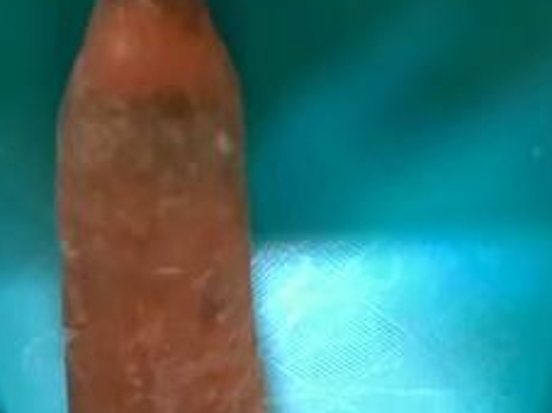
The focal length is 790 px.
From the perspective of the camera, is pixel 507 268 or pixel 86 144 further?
pixel 507 268

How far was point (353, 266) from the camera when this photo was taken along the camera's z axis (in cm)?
8.4

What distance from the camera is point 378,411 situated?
0.312 feet

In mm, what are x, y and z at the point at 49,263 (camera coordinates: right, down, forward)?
(-23, 6, 81)

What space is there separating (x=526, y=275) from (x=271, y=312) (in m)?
0.028

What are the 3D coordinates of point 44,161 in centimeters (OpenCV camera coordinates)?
(-2.2, -0.4, 7.5)

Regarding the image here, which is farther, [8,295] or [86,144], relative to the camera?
[8,295]

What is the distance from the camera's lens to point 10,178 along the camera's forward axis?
0.076 meters

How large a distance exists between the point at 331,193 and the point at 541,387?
3.9 centimetres

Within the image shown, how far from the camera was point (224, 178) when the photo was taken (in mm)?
65

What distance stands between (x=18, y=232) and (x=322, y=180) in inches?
1.20

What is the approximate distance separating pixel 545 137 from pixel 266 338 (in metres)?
0.037

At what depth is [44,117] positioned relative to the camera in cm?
7.3

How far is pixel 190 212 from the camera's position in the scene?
0.064m

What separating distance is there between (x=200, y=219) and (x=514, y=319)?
4.3 centimetres

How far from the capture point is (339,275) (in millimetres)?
84

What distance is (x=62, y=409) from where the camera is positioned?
9.1 cm

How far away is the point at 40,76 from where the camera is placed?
71 millimetres

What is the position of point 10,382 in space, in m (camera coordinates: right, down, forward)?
(-0.030, 0.020, 0.089)

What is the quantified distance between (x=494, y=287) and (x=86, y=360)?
44mm

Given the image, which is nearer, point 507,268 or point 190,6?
point 190,6
